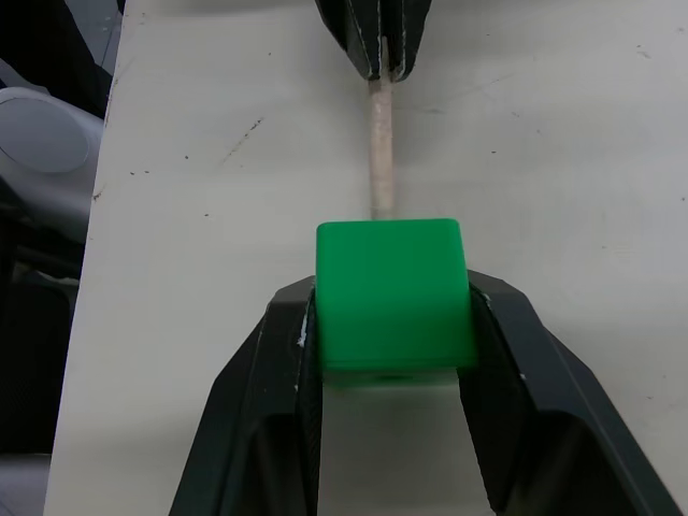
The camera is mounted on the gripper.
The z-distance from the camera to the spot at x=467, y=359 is 0.07 m.
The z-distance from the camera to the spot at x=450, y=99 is 0.13 m.
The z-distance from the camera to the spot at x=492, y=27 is 0.14 m.
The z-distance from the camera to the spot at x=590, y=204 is 0.11 m.
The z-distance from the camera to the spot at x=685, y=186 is 0.11 m.
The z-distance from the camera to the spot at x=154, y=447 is 0.09 m.
